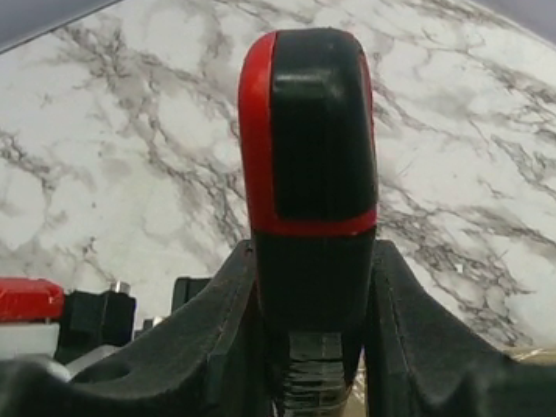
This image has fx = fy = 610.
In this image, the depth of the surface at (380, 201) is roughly twenty inches.
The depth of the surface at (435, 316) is four inches.
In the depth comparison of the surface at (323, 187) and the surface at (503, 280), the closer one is the surface at (323, 187).
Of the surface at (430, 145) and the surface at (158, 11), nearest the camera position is the surface at (430, 145).
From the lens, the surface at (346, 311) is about four inches away.
